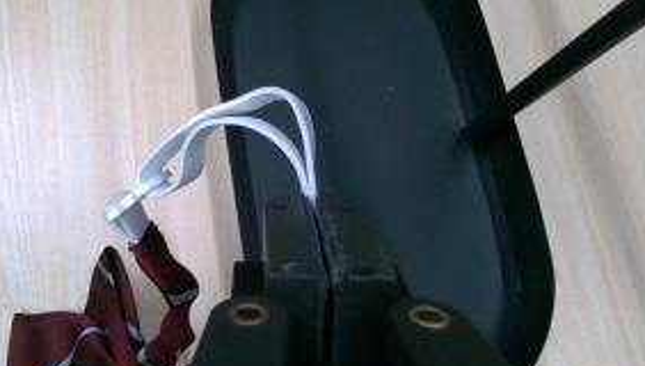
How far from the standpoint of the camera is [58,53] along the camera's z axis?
275mm

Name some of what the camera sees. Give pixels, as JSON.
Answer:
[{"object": "bow tie", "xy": [101, 353]}, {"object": "smooth white strap", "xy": [190, 158]}]

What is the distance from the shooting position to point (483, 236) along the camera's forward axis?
293 mm

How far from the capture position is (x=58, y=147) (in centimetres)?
26.0

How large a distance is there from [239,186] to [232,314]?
20.3cm

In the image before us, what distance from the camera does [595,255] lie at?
0.307 meters

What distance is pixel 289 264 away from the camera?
0.079 meters

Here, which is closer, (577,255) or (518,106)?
(518,106)

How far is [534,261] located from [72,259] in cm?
24.4

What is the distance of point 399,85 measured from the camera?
12.11 inches

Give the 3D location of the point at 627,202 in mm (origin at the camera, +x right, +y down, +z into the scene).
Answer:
(181, 12, 320)

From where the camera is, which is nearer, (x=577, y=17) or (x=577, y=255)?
(x=577, y=255)

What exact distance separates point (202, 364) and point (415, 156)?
25.1 centimetres

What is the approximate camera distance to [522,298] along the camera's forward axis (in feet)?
0.931

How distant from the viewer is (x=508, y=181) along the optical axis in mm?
289

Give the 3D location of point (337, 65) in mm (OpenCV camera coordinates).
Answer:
(8, -70, 304)

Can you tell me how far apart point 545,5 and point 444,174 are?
0.145 metres

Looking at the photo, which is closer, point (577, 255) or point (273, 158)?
point (273, 158)
